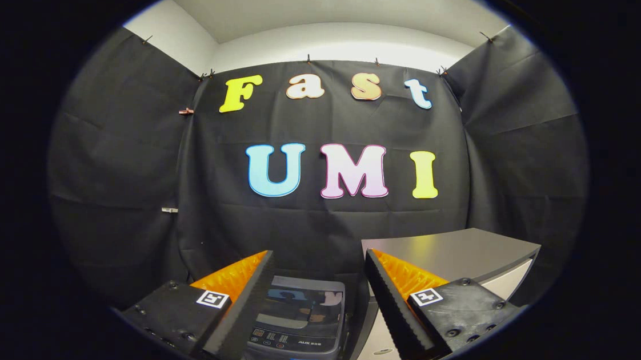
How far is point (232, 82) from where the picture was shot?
1.013m

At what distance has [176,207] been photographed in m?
0.855

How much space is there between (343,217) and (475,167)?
0.882 meters

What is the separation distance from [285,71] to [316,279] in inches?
56.51

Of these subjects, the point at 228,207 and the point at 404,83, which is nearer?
the point at 228,207

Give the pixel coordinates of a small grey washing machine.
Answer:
(299, 320)

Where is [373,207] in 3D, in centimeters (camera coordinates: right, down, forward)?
(26.9, 16.3, 91.7)

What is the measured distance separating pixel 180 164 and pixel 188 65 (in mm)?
870

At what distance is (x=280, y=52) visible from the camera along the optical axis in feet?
3.479

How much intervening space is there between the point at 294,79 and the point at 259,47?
0.606 metres

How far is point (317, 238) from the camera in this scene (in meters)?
0.883

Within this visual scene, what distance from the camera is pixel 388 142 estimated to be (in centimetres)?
97.3

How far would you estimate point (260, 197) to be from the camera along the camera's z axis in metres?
0.917

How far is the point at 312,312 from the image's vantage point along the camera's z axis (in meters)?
0.410

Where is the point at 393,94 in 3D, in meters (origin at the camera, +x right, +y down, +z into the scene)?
(0.454, -0.614, 0.993)

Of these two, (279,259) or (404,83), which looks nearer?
(279,259)

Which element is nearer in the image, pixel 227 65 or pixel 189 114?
pixel 189 114

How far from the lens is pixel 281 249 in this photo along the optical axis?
0.867 metres
